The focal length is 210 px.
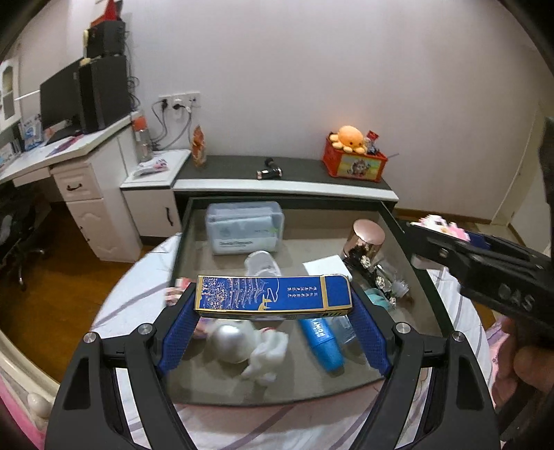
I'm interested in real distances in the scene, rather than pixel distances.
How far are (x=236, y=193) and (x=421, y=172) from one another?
1.422m

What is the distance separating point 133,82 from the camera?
0.807 metres

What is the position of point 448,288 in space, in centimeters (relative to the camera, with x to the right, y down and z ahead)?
(28.4, 9.7, 24.6)

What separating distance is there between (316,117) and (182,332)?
125.1 centimetres

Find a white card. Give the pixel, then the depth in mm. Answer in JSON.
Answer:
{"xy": [327, 268], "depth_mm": 237}

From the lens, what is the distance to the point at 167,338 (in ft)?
0.216

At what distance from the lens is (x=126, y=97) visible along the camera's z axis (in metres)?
0.787

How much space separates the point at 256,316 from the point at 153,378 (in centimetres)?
5.8

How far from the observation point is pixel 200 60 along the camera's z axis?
31.92 inches

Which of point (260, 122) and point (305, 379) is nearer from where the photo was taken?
point (305, 379)

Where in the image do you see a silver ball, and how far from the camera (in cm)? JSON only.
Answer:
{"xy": [230, 341], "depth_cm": 15.2}

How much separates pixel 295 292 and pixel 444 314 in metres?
0.198

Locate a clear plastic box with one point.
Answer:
(244, 226)

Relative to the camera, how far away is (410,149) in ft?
3.981

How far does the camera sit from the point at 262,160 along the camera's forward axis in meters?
1.176

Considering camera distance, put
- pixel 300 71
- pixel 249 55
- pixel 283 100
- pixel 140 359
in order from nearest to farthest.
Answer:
pixel 140 359, pixel 249 55, pixel 300 71, pixel 283 100

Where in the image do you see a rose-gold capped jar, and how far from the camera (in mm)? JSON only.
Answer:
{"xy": [367, 238], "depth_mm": 239}

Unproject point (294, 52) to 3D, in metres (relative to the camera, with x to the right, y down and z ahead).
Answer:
(0.117, -0.910, 0.824)

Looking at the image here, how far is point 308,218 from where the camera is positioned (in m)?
0.299

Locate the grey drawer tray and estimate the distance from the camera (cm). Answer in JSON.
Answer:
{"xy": [429, 277], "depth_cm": 19.5}

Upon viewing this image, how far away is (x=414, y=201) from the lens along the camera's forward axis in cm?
153.4

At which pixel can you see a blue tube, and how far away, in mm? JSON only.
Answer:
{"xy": [324, 343], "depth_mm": 179}

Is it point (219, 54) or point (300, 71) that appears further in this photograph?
point (300, 71)
